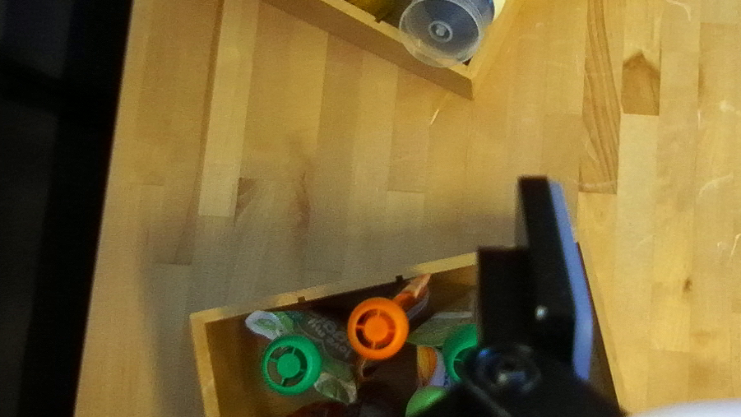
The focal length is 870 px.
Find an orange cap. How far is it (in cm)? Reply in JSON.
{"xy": [379, 324], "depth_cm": 45.8}
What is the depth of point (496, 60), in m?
0.653
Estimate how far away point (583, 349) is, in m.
0.113
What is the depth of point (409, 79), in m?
0.654
